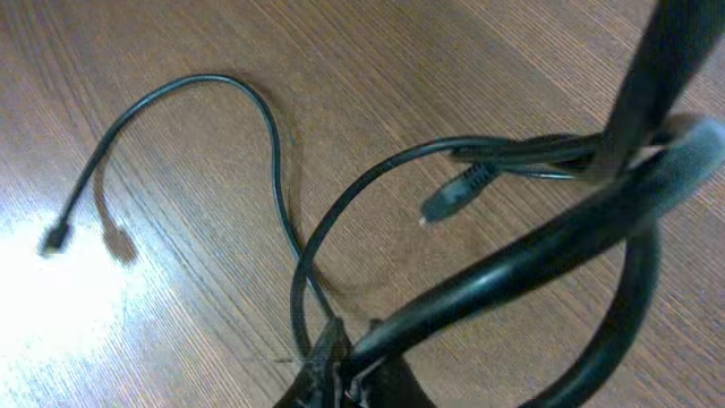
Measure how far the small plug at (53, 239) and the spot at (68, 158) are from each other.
They're about 6.5cm apart.

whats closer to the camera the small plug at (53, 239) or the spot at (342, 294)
The spot at (342, 294) is in front.

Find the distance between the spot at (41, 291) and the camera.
The depth is 26.7cm.

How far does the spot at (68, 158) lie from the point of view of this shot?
The depth is 28.8cm.

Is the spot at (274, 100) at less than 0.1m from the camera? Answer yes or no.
No

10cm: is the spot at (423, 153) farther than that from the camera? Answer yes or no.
Yes

